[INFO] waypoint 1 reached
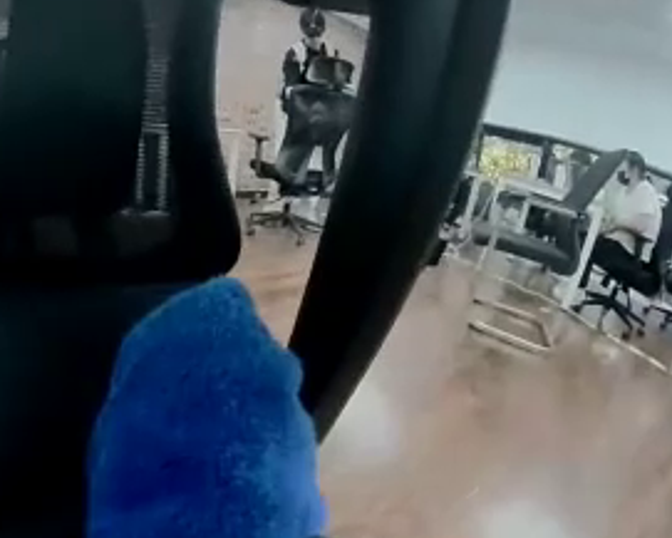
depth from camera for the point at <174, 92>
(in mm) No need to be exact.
287
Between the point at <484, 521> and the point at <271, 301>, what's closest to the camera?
point at <484, 521>
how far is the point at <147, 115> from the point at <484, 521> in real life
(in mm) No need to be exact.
1069
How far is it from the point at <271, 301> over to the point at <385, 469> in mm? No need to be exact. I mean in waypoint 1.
971
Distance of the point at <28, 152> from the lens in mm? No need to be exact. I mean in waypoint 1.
252
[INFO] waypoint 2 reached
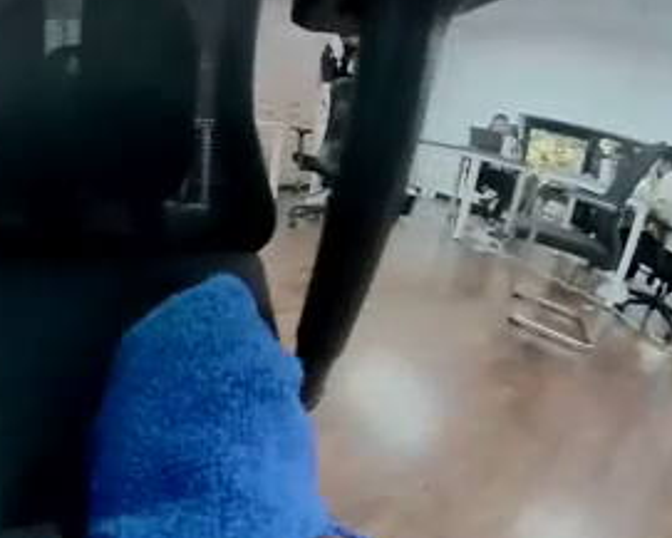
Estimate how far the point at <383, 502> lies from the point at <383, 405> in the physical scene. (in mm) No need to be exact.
364
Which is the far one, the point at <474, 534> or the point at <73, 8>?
point at <474, 534>
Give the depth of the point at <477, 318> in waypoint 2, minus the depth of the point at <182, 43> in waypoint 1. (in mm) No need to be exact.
1663
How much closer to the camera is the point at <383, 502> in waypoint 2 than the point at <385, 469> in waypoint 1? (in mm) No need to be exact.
135
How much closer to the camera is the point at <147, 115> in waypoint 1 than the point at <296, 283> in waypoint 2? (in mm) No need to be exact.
1563
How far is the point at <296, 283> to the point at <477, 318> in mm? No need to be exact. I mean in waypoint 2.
895
